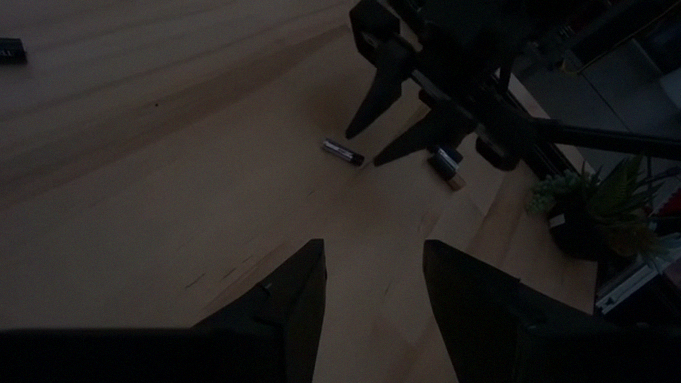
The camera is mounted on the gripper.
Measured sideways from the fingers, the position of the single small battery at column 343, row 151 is 1.1 centimeters to the left.
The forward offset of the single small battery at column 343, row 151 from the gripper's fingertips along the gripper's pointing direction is 21.4 centimeters.
